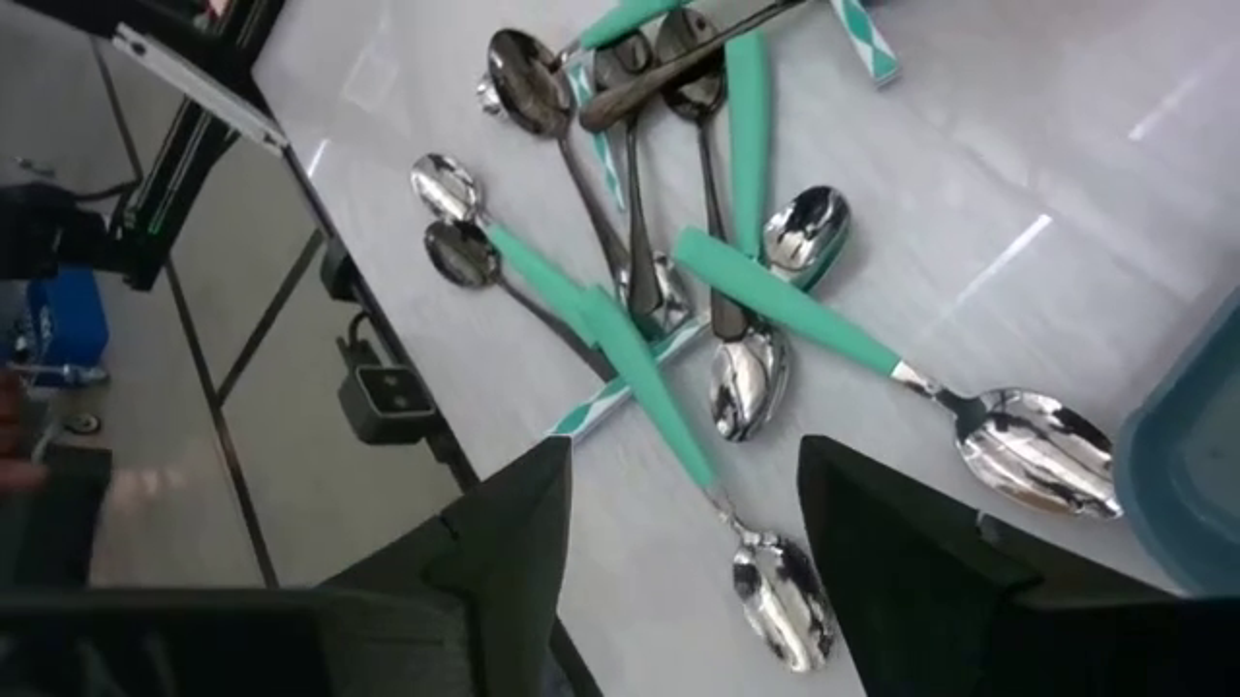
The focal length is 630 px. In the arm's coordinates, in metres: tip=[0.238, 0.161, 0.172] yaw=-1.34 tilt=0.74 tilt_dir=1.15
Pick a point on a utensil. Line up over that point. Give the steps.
Utensil: at (1035, 452)
Going straight down, the gripper lands at: (905, 419)
Error right in the picture ≈ 0.044 m
Error up in the picture ≈ -0.009 m
Picture right, in the arm's axes = (cos(yaw), sin(yaw)) = (cos(-1.34), sin(-1.34)) = (0.229, -0.973)
Picture up, in the arm's axes = (-sin(yaw), cos(yaw)) = (0.973, 0.229)
Move = error right * picture right + error up * picture up = 0.044 * (0.229, -0.973) + (-0.009) * (0.973, 0.229) = (0.001, -0.045) m
Target = tip + move = (0.238, 0.161) + (0.001, -0.045) = (0.239, 0.116) m
Length of the move = sqrt(0.001^2 + (-0.045)^2) = 0.045 m
Lined up already (within 0.02 m)? 0.045 >= 0.02, so no
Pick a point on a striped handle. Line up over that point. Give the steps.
Striped handle: at (872, 47)
Going straight down, the gripper lands at: (905, 419)
Error right in the picture ≈ -0.010 m
Error up in the picture ≈ 0.158 m
Picture right, in the arm's axes = (cos(yaw), sin(yaw)) = (cos(-1.34), sin(-1.34)) = (0.229, -0.973)
Picture up, in the arm's axes = (-sin(yaw), cos(yaw)) = (0.973, 0.229)
Move = error right * picture right + error up * picture up = -0.010 * (0.229, -0.973) + 0.158 * (0.973, 0.229) = (0.151, 0.046) m
Target = tip + move = (0.238, 0.161) + (0.151, 0.046) = (0.389, 0.207) m
Length of the move = sqrt(0.151^2 + 0.046^2) = 0.158 m
Lined up already (within 0.02 m)? 0.158 >= 0.02, so no
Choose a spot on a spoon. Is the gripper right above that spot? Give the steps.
Spoon: at (626, 57)
Going straight down, the gripper lands at: (905, 419)
Error right in the picture ≈ -0.133 m
Error up in the picture ≈ 0.189 m
Picture right, in the arm's axes = (cos(yaw), sin(yaw)) = (cos(-1.34), sin(-1.34)) = (0.229, -0.973)
Picture up, in the arm's axes = (-sin(yaw), cos(yaw)) = (0.973, 0.229)
Move = error right * picture right + error up * picture up = -0.133 * (0.229, -0.973) + 0.189 * (0.973, 0.229) = (0.153, 0.173) m
Target = tip + move = (0.238, 0.161) + (0.153, 0.173) = (0.391, 0.334) m
Length of the move = sqrt(0.153^2 + 0.173^2) = 0.231 m
Lined up (within 0.02 m)? 0.231 >= 0.02, so no
